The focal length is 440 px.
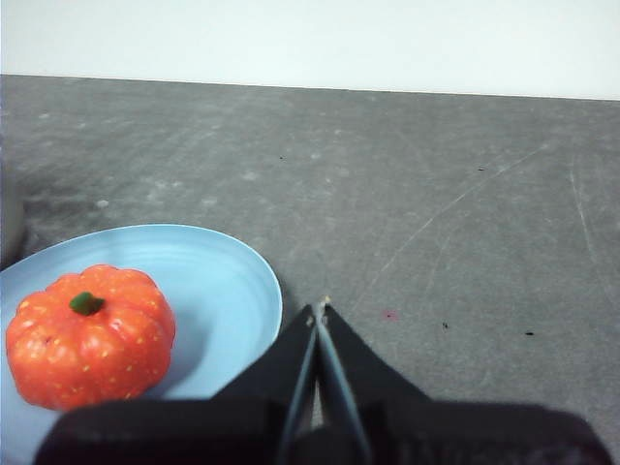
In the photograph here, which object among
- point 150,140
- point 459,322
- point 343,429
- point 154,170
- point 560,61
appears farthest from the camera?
point 560,61

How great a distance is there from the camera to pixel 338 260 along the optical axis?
347mm

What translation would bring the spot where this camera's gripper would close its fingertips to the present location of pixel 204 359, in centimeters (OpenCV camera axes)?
(-6.8, 5.2, 13.0)

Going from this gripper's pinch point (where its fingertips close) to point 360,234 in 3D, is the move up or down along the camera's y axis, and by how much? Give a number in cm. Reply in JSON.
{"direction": "up", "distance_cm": 2.3}

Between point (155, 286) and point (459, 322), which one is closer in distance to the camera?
point (155, 286)

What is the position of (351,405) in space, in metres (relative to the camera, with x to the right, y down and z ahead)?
(0.006, 0.031, 0.079)

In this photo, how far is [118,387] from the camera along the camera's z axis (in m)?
0.212

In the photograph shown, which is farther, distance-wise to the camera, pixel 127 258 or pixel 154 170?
pixel 154 170

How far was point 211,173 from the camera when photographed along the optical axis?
47.0 centimetres

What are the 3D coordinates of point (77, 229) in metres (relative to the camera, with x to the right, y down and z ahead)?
(-0.209, -0.002, 0.381)

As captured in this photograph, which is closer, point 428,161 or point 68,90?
point 428,161

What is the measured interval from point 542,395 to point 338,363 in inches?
8.11

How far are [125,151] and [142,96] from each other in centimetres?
21.6

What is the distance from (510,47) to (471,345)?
0.561 metres

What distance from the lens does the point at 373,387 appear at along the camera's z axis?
83 mm

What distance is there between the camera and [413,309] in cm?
30.1

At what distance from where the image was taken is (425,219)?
394 mm

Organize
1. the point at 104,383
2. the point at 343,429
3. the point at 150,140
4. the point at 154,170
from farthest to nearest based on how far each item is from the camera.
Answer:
the point at 150,140 > the point at 154,170 > the point at 104,383 > the point at 343,429

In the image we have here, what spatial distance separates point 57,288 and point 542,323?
29.4 cm

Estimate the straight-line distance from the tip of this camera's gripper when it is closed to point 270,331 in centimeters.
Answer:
13.8

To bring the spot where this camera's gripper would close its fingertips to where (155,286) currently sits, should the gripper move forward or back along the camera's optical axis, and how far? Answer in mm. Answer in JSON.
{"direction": "forward", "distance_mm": 112}

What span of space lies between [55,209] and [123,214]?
0.214 feet

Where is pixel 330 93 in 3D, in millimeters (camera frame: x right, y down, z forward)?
(21, -224, 709)

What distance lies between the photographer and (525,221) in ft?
1.280

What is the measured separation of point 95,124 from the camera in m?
0.591

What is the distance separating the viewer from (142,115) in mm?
617

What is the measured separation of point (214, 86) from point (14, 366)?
0.617 meters
